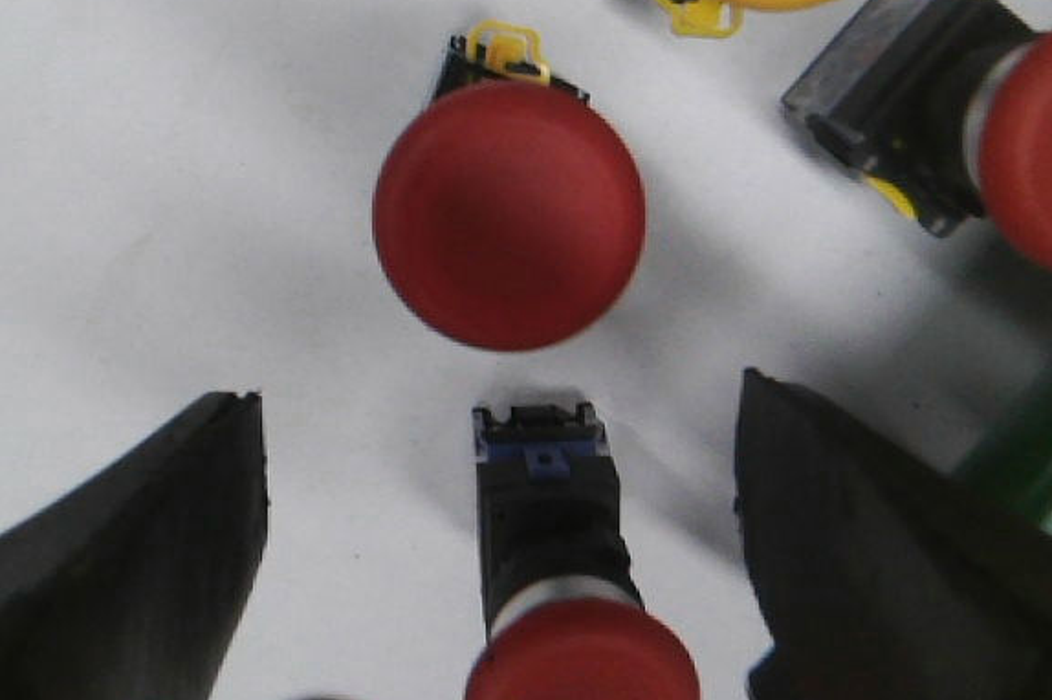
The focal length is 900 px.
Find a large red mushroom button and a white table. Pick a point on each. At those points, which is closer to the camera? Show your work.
Large red mushroom button: pixel (510, 213), depth ≈ 12.4 cm
White table: pixel (131, 118), depth ≈ 19.2 cm
Comparison: 12.4 < 19.2
Closer: large red mushroom button
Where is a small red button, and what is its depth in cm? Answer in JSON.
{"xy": [558, 611], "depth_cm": 14.4}
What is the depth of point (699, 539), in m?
0.23
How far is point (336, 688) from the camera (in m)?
0.23
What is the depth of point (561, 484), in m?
0.18
